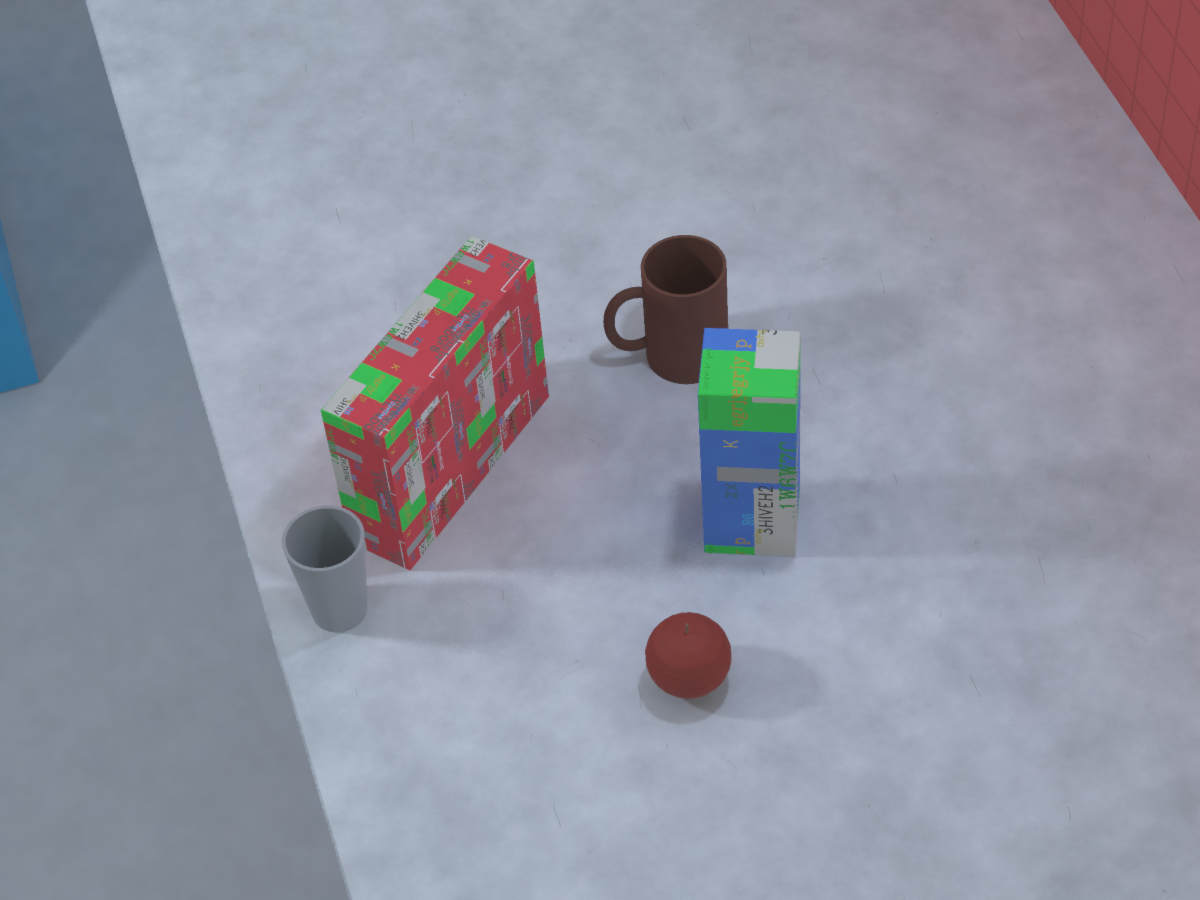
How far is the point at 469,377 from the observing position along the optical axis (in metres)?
2.029

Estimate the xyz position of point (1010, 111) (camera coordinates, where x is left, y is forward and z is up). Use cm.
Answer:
(-39.0, 238.0, 32.2)

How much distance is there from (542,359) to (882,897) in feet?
1.848

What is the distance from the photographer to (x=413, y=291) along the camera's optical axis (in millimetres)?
2274

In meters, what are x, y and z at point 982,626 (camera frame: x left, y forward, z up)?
(-0.306, 2.002, -0.141)

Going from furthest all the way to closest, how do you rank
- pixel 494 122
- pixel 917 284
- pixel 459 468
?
1. pixel 494 122
2. pixel 917 284
3. pixel 459 468

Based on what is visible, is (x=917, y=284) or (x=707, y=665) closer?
(x=707, y=665)

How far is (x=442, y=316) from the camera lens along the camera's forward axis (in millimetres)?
2017

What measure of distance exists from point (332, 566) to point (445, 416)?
0.157 meters

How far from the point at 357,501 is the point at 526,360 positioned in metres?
0.195

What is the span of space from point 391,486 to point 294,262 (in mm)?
396

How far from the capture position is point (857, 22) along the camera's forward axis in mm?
2474

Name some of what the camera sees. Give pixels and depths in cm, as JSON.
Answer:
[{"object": "cup", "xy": [329, 565], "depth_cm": 204.0}, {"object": "box", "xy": [438, 400], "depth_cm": 199.6}]

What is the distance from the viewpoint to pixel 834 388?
7.123 feet

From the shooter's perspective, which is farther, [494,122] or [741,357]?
[494,122]

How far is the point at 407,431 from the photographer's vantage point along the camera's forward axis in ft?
6.459

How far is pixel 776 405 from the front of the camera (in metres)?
1.912

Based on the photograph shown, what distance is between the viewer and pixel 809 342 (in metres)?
2.207
